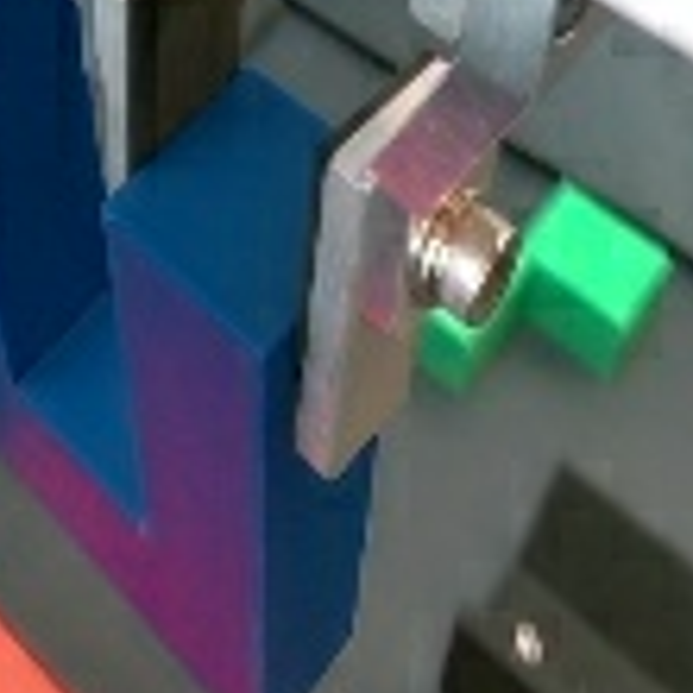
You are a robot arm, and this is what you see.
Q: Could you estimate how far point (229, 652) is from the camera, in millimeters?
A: 187
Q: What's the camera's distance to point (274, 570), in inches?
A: 6.4
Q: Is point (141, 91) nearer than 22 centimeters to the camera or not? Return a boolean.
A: true
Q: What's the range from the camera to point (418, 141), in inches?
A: 4.7
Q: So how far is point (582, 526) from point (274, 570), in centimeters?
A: 30.0
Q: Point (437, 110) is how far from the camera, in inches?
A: 4.7
